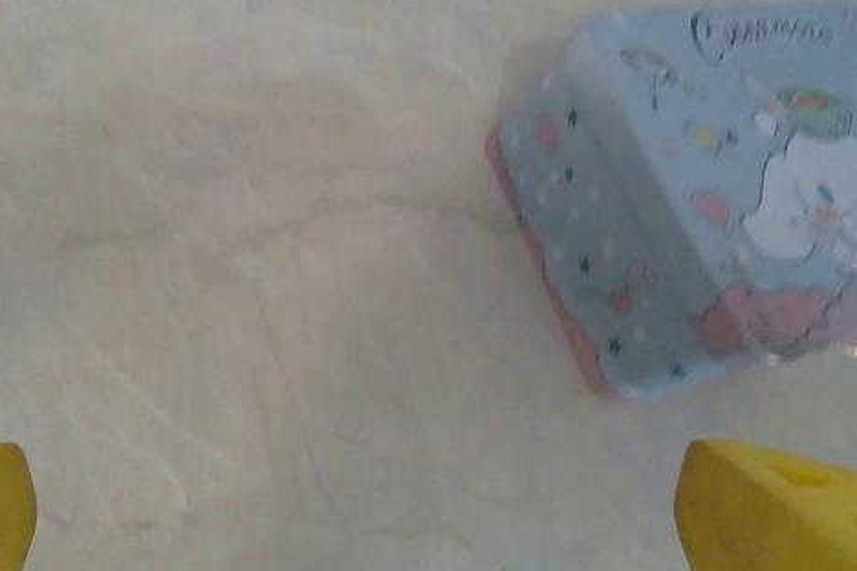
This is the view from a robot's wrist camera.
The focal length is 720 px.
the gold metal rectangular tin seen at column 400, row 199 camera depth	not in the image
